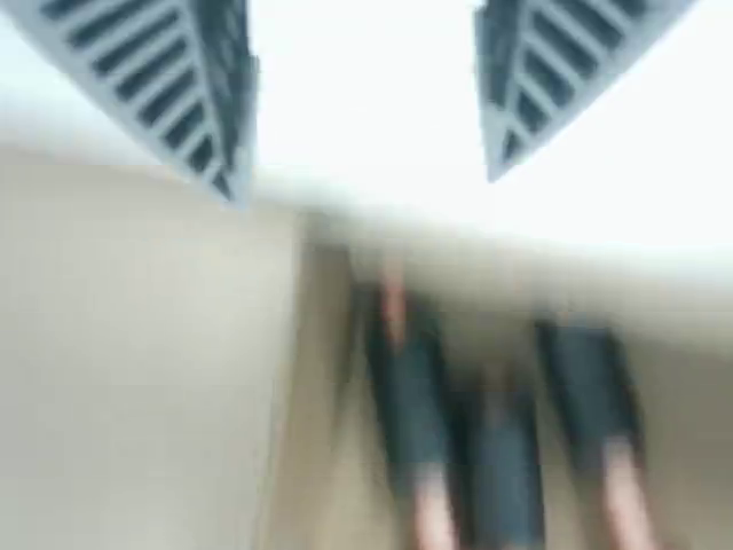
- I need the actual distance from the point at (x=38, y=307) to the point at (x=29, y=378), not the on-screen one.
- 36 millimetres.
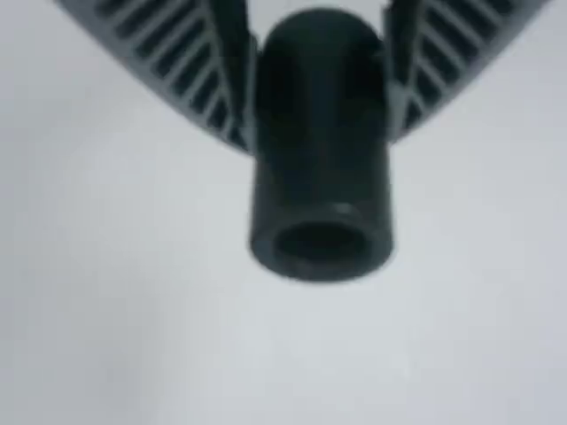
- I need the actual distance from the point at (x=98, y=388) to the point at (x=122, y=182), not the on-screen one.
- 132 millimetres.
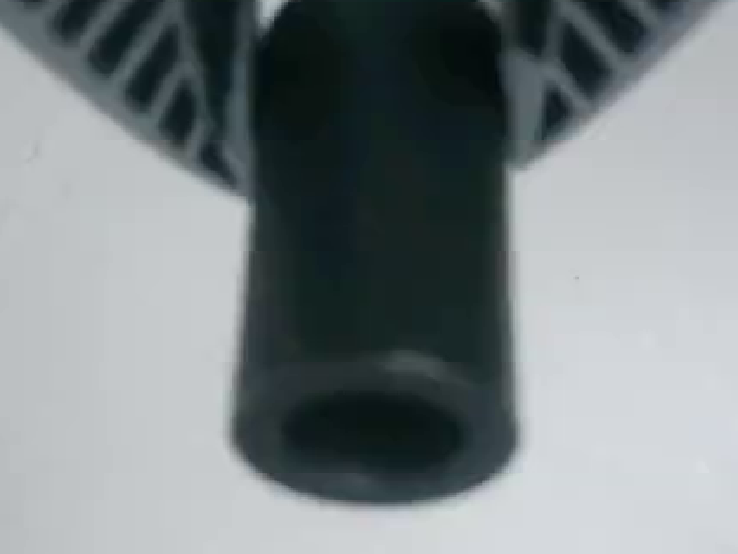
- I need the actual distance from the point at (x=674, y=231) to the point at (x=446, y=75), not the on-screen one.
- 246 millimetres.
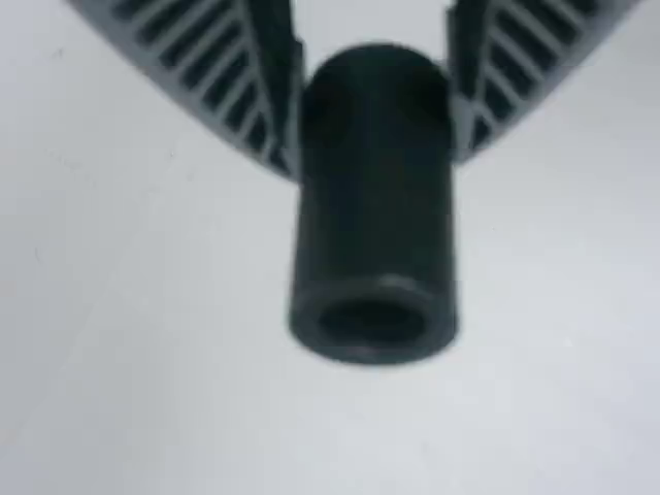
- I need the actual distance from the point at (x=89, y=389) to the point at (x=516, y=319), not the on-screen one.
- 269 millimetres.
